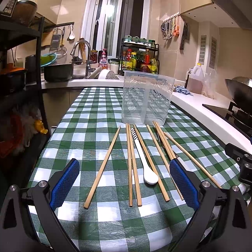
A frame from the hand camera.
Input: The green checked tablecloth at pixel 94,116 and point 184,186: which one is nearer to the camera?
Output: point 184,186
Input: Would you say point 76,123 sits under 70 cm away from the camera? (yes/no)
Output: yes
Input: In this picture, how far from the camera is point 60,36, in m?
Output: approx. 0.900 m
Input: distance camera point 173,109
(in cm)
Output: approx. 52.4 cm
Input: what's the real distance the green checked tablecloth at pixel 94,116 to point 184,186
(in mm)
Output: approx. 351 mm
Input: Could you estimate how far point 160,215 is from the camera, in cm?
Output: approx. 12.9 cm
